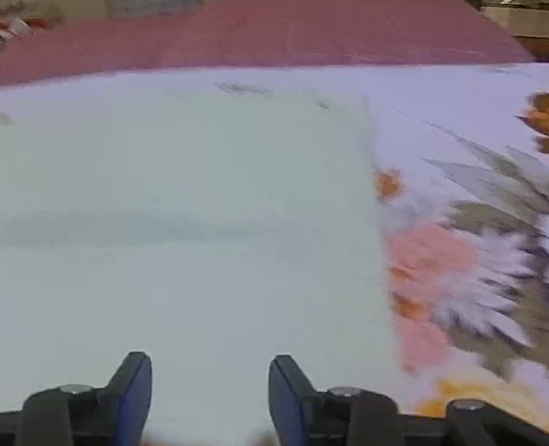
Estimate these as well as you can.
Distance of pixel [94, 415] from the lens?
9.3cm
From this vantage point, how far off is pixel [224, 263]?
26.4cm
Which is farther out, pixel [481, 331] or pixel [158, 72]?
Pixel [158, 72]
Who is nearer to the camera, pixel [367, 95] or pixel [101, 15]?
Pixel [367, 95]
